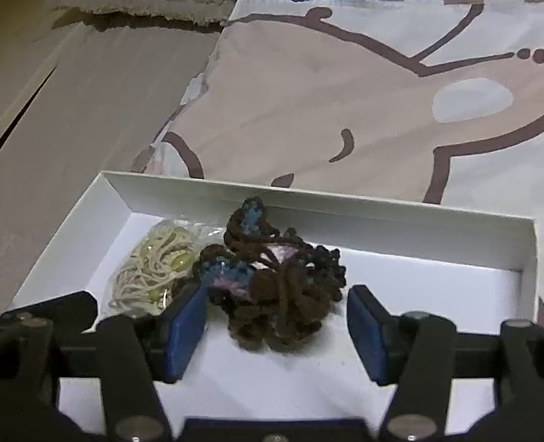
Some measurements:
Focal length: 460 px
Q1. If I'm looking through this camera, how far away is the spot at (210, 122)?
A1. 40.6 centimeters.

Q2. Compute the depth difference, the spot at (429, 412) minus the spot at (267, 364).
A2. Approximately -20.8 centimeters.

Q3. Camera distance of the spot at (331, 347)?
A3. Somewhere near 26.1 centimeters.

